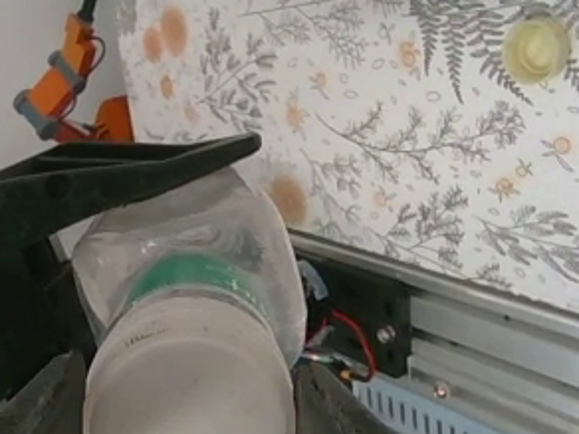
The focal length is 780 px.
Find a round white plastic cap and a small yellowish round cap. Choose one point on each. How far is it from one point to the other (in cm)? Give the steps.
Round white plastic cap: at (187, 421), depth ≈ 13.5 cm
Small yellowish round cap: at (536, 48), depth ≈ 38.3 cm
Gap in the image plane ≈ 21.6 cm
Depth gap = 38.3 - 13.5 = 24.8 cm
Distance = √(gap in the image plane² + depth gap²) = √(21.6² + 24.8²) = 32.9 cm
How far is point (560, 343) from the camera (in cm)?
42.9
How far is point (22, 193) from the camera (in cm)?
22.9
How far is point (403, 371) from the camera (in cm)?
53.2
